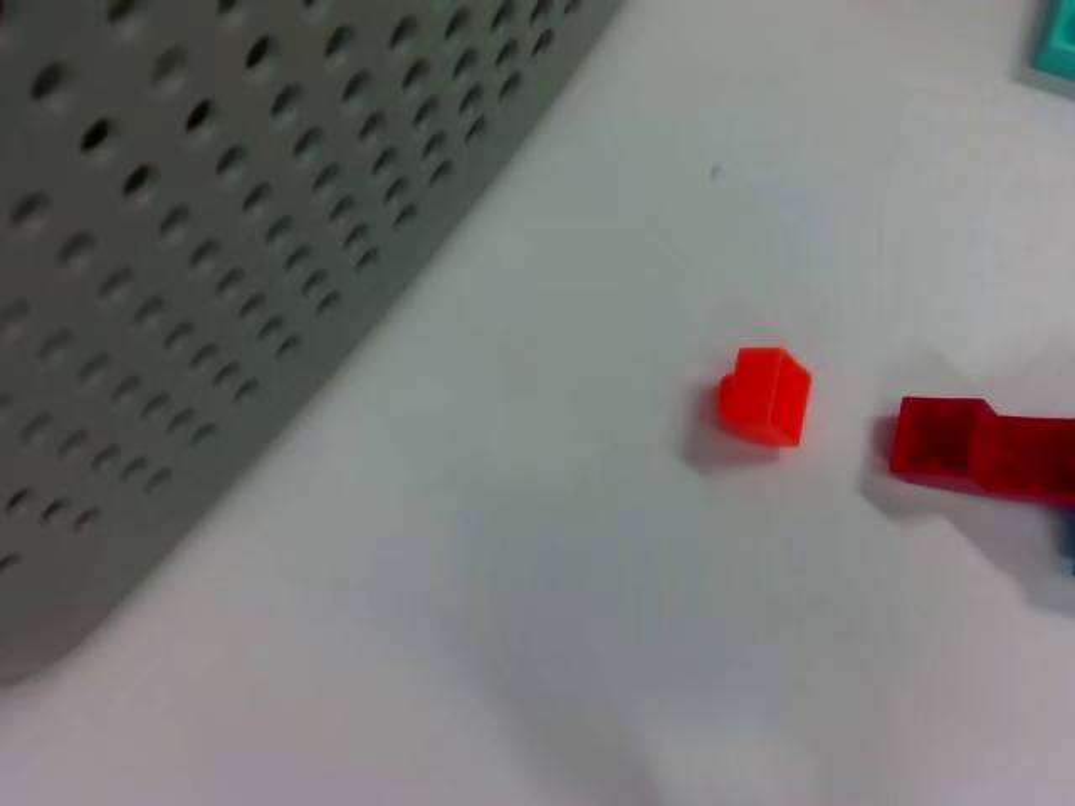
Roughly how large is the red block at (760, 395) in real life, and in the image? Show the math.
Actual size ≈ 1.9 cm
Edges: (752, 441), (770, 349)
Size in the image = sqrt((770 - 752)^2 + (441 - 349)^2) = 94 px
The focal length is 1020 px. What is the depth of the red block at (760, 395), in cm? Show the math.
Depth = focal length * actual size / size in the image = 1020 * 1.9 / 94 = 20.6 cm
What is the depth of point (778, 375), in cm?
19.6
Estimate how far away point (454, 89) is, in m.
0.163
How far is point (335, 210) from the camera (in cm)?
15.3
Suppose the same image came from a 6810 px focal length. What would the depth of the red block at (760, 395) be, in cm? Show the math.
Depth = focal length * actual size / size in the image = 6810 * 1.9 / 94 = 137.6 cm
